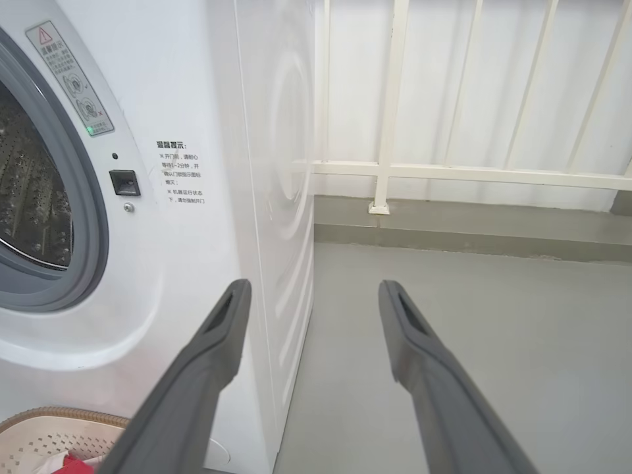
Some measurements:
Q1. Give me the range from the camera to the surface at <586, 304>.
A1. 88.9 centimeters

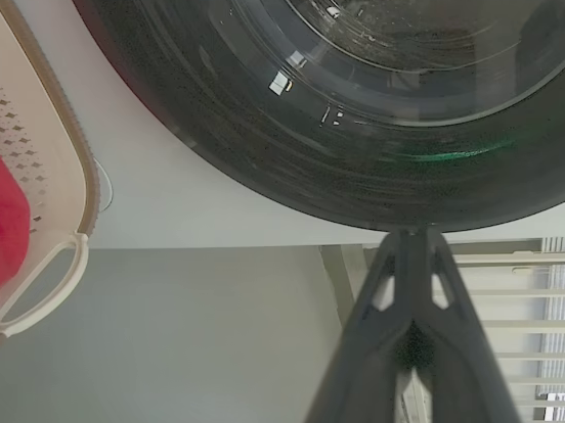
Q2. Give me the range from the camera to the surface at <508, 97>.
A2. 39.5 centimeters

